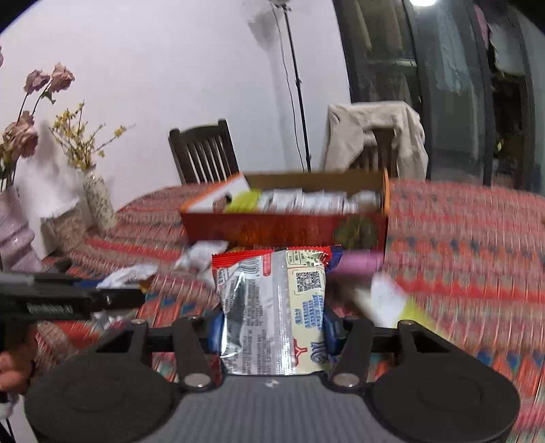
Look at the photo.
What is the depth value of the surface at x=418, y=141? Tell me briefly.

Approximately 100.4 centimetres.

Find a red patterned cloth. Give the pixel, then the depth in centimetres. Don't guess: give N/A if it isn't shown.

x=470, y=252, 28.4 centimetres

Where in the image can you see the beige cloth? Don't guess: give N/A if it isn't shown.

x=372, y=118

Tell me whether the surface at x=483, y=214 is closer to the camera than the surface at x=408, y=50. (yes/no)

yes

